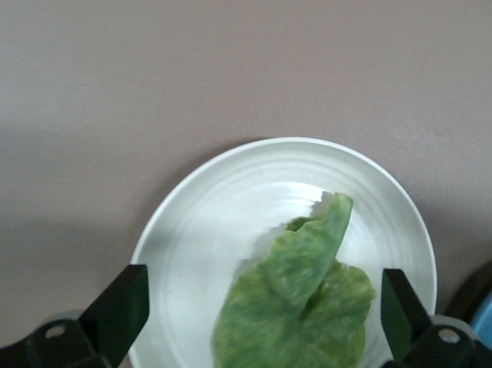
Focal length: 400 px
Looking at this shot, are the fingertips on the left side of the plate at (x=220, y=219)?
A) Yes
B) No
B
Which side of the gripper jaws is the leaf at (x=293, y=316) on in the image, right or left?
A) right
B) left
A
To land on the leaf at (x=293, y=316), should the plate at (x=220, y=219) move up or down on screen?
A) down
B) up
A
